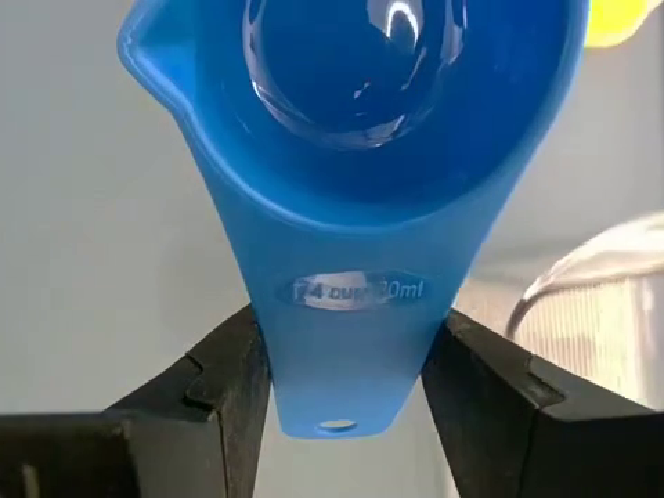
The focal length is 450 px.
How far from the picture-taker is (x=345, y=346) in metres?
0.096

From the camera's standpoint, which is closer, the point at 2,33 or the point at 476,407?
the point at 476,407

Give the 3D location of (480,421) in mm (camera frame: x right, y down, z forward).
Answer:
(25, 29, 76)

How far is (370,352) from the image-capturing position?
0.099m

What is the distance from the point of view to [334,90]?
0.075m

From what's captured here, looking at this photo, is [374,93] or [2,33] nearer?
[374,93]

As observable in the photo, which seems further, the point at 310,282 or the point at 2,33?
the point at 2,33

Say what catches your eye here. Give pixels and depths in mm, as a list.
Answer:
- blue measuring cup (350, 154): 79 mm

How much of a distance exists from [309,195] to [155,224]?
163 mm

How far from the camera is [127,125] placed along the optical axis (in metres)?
0.208

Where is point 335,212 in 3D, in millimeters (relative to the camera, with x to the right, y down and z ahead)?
(0, -6, 72)

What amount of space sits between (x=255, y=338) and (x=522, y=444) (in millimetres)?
47

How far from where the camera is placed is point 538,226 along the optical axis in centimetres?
25.2

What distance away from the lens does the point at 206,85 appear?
0.213ft

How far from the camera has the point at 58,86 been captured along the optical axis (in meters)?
0.201

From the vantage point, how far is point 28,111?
0.654ft
